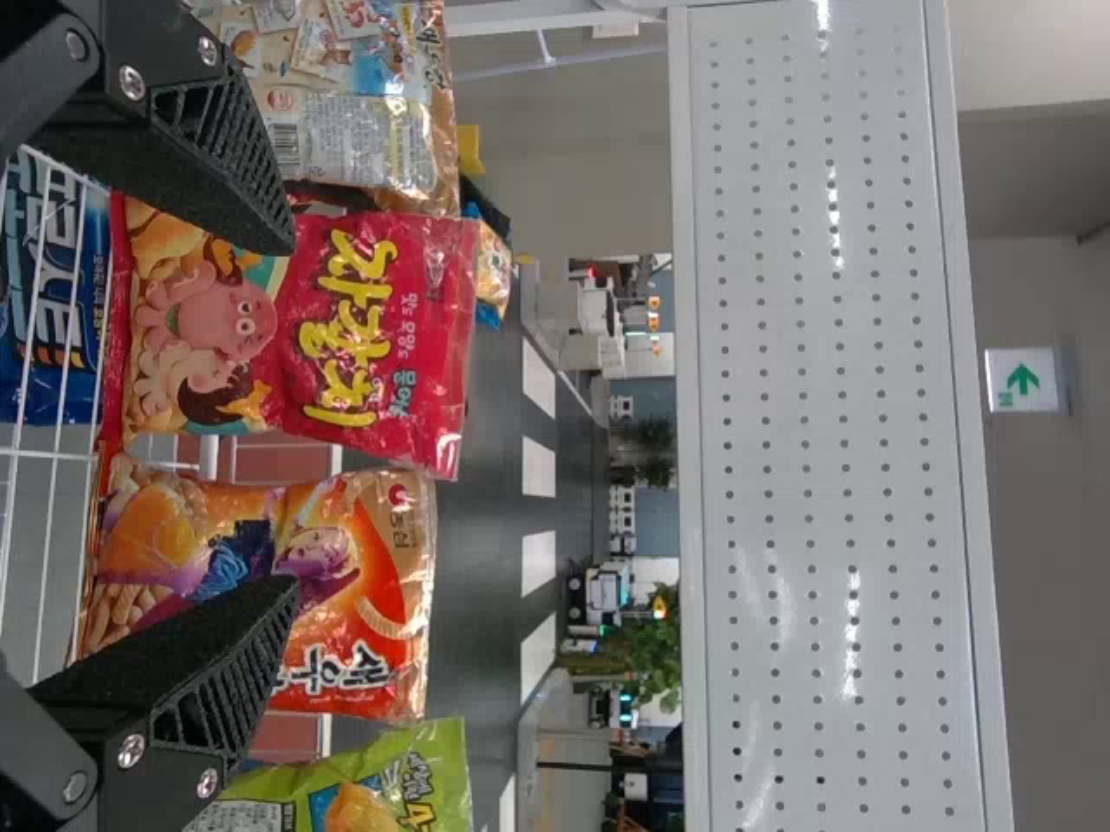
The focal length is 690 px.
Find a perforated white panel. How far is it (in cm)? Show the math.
Location: (833, 416)
Edges: (678, 421), (980, 414)
Size in pixels = √((980 - 678)² + (421 - 414)²) = 302 px
Real size ≈ 19.2 cm
Depth = focal length × real size / size in pixels = 690 × 19.2 / 302 = 43.9 cm
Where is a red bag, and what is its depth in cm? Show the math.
Location: (373, 338)
Edges: (131, 321), (466, 350)
Size in pixels = √((466 - 131)² + (350 - 321)²) = 336 px
Real size ≈ 20.4 cm
Depth = focal length × real size / size in pixels = 690 × 20.4 / 336 = 41.9 cm
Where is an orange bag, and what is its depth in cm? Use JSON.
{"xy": [356, 590], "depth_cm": 41.5}
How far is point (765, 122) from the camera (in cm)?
47.4
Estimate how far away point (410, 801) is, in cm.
43.0
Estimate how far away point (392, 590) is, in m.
0.43
